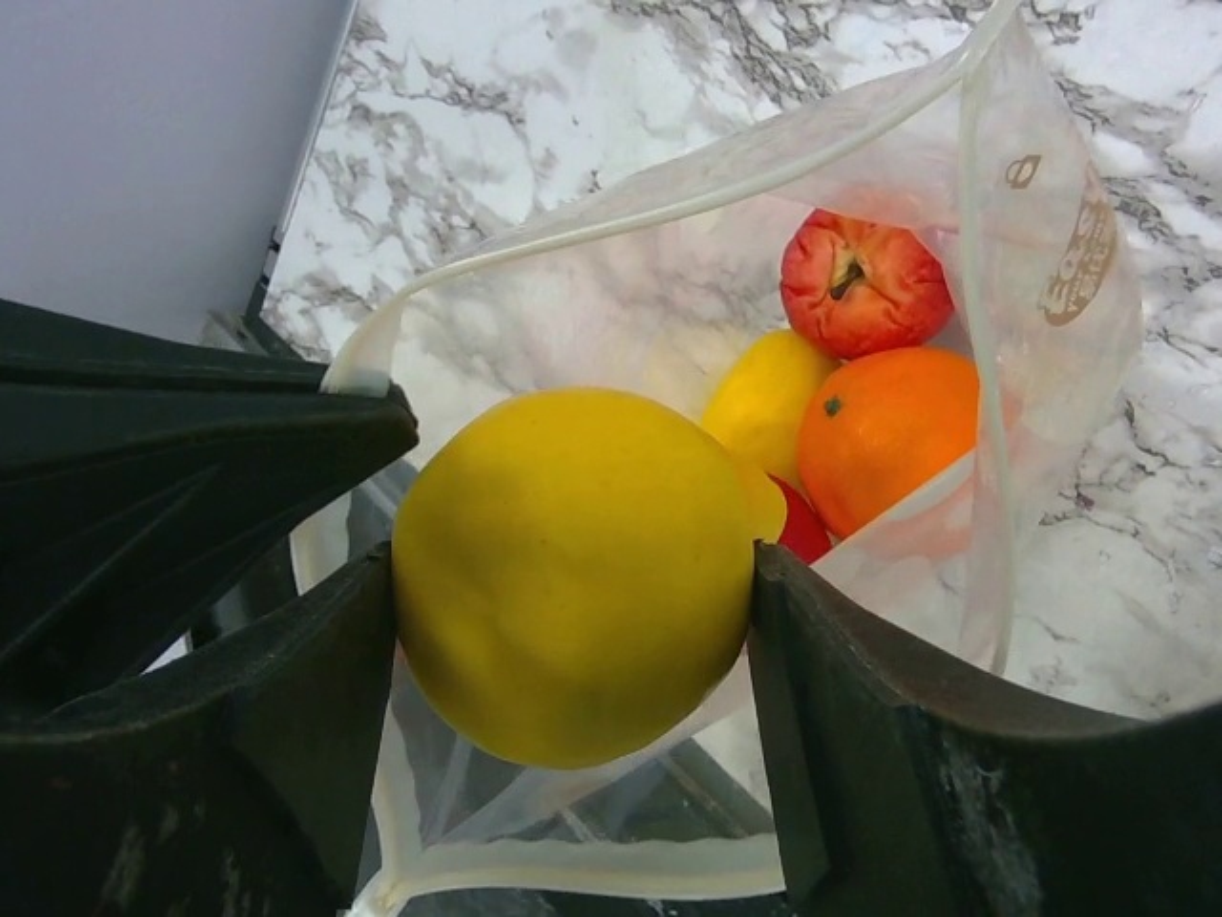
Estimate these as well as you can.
The yellow fruit at <569, 545> is roughly 2.4 inches across.
Seen from the camera, the yellow fruit at <569, 545> lies at a depth of 4.6 inches.
